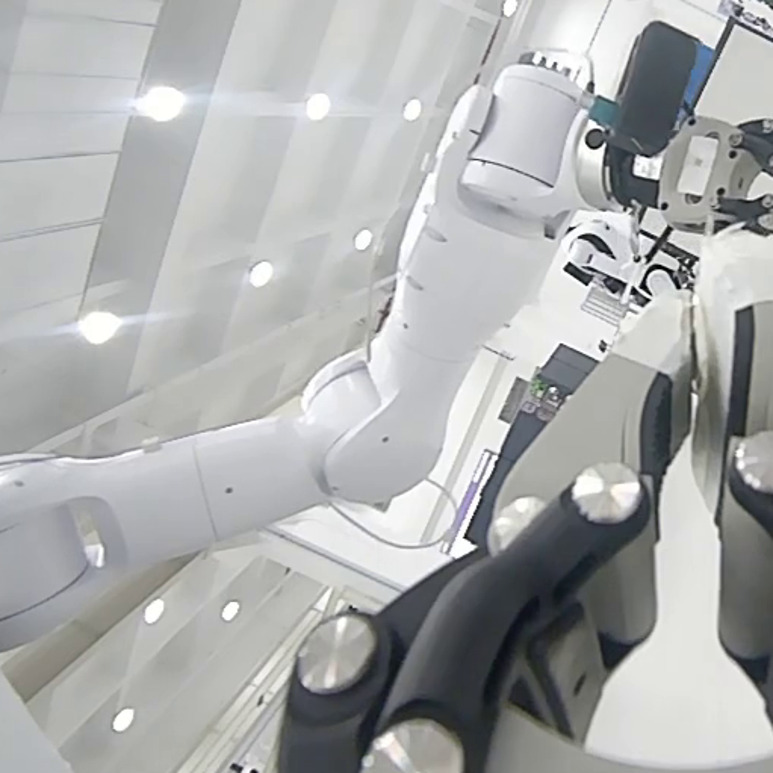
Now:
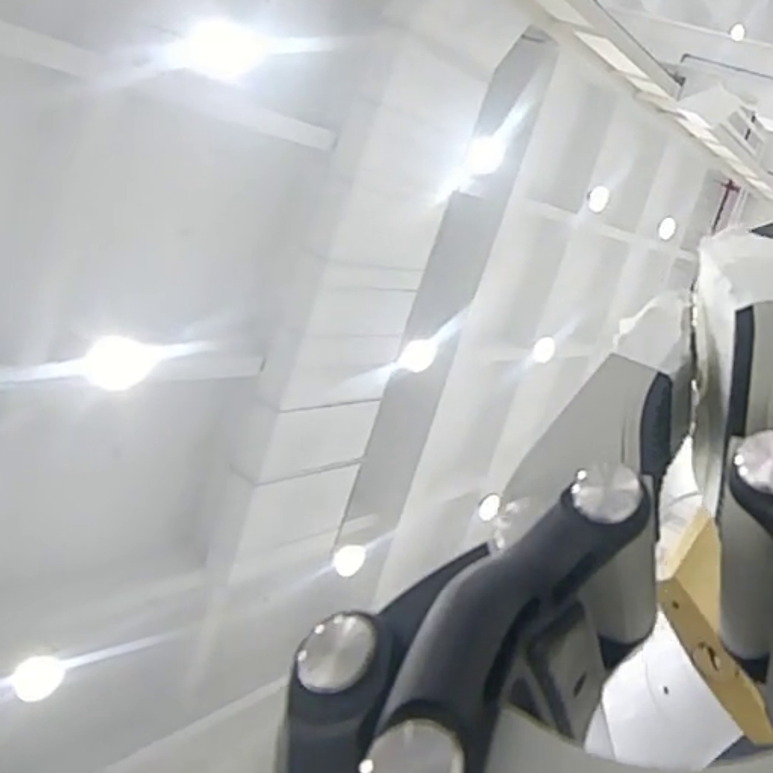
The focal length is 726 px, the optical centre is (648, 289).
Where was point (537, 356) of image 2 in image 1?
[310, 113]
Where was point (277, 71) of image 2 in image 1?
out of view
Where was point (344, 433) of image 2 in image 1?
[76, 189]
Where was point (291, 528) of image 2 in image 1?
[26, 291]
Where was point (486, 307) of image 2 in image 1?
[245, 50]
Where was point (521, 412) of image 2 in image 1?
[291, 171]
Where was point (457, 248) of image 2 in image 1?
out of view
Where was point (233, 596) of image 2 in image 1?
out of view
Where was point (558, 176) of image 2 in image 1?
out of view
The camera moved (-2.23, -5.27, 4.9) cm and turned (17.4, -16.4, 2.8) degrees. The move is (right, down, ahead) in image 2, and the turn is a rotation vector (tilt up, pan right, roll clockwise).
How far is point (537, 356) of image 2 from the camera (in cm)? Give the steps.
Same point in image 1: (310, 113)
Lens distortion: too large to triangulate
Estimated depth ~ 500.0 cm
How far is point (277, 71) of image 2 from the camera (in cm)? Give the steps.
Same point in image 1: out of view, so can't triangulate
Estimated depth ~ 295.7 cm
